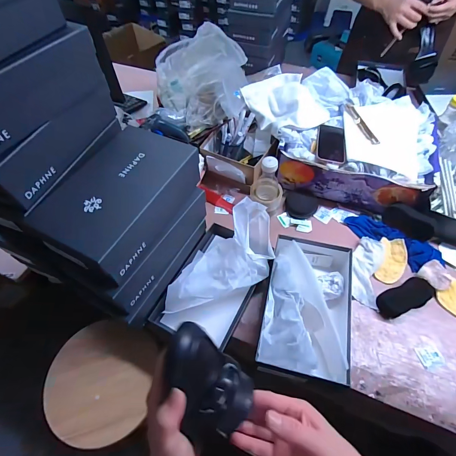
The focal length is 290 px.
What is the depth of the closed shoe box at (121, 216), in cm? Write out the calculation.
Opposite edges: (171, 138), (68, 259)
Physical size ≈ 33.3 cm
Size in the image = √((171 - 68)² + (259 - 138)²) = 159 px
Depth = focal length · physical size / size in the image = 290 · 33.3 / 159 = 60.7 cm
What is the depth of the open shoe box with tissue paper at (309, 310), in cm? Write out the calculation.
Opposite edges: (302, 239), (302, 374)
Physical size ≈ 30.4 cm
Size in the image = 374 - 239 = 135 px
Depth = focal length · physical size / size in the image = 290 · 30.4 / 135 = 65.3 cm
